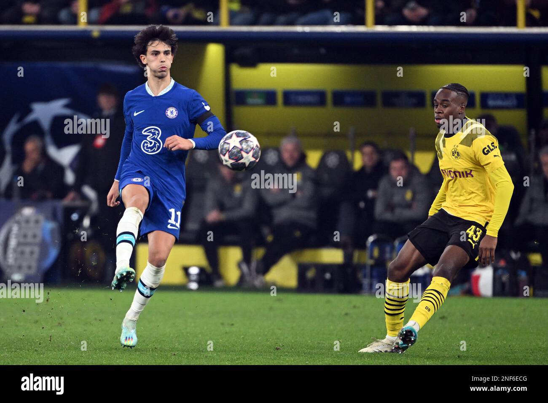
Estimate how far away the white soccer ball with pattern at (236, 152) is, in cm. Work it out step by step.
Edge pixels: (217, 150), (260, 150)
Real span ≈ 28.4 cm
Span in pixels = 260 − 217 = 43 px
Focal length ≈ 1000 px
Depth = focal length × real span ÷ span in pixels = 1000 × 28.4 ÷ 43 = 660.5 cm
